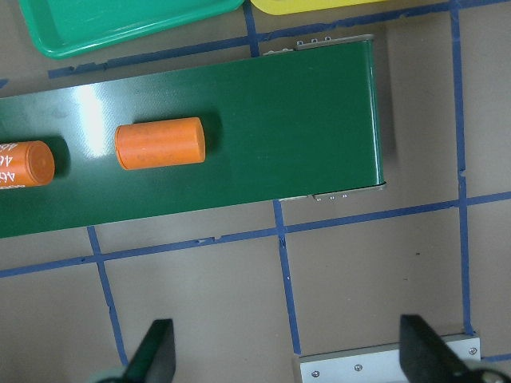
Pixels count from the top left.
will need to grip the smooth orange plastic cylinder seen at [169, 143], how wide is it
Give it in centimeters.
4.4

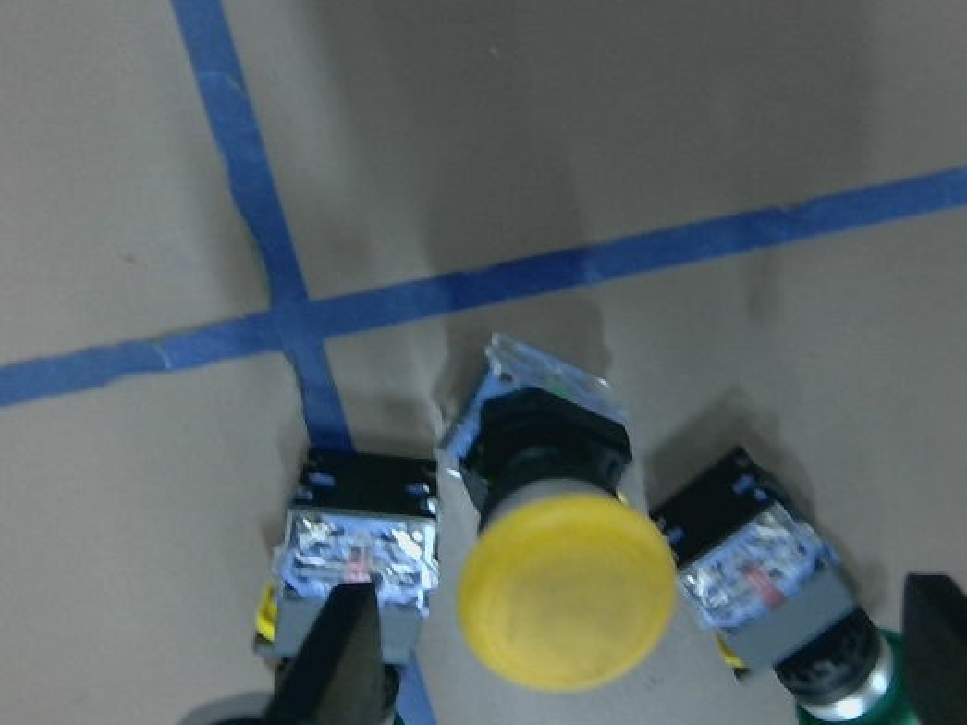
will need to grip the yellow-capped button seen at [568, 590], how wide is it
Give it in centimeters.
3.7

